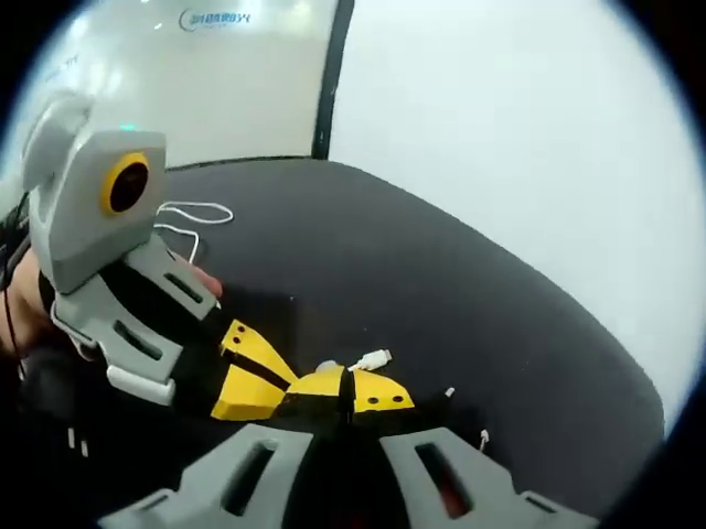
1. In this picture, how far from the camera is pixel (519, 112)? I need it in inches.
10.4 in
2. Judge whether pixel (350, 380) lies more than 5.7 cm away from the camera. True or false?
true
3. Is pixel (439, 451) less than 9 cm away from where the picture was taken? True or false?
true
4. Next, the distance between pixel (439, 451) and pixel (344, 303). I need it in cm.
14.9 cm
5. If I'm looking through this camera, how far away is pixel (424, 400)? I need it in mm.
125 mm
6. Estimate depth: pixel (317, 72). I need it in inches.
24.5 in
